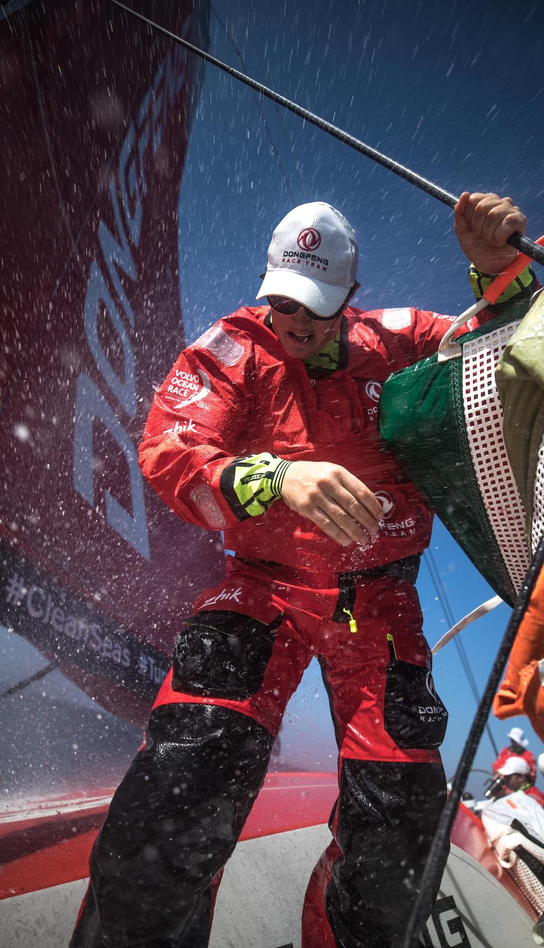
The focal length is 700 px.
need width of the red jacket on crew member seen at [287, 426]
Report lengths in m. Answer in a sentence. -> In reality, the red jacket on crew member seen at [287, 426] is 0.709 m wide.
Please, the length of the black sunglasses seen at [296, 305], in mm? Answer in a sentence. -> The longest side of the black sunglasses seen at [296, 305] is approximately 144 mm.
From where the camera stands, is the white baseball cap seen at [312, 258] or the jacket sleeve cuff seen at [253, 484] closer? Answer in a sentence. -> Checking the white baseball cap seen at [312, 258] against the jacket sleeve cuff seen at [253, 484], the one with less depth is the jacket sleeve cuff.
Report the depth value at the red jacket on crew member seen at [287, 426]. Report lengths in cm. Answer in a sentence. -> The red jacket on crew member seen at [287, 426] appears at a camera distance of 134.1 cm.
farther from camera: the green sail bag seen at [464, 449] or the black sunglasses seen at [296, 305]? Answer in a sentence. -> Of the green sail bag seen at [464, 449] and the black sunglasses seen at [296, 305], the one sitting further away is the black sunglasses.
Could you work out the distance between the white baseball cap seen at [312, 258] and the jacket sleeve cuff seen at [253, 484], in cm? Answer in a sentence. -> Going straight from the white baseball cap seen at [312, 258] to the jacket sleeve cuff seen at [253, 484] covers 52.7 cm.
